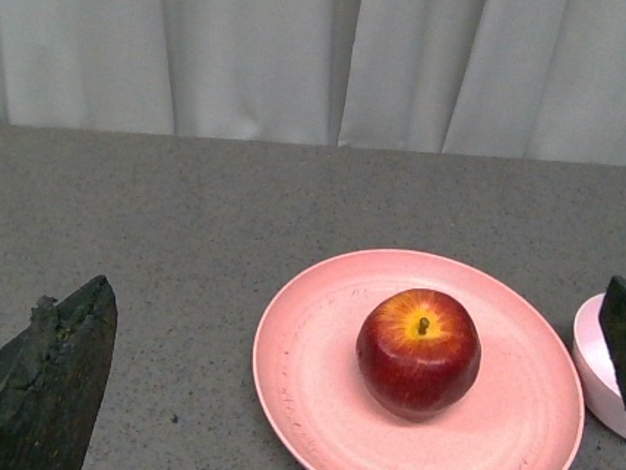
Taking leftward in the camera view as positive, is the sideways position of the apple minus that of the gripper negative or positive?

Negative

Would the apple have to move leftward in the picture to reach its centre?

Yes

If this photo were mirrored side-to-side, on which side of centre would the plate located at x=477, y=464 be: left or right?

Left

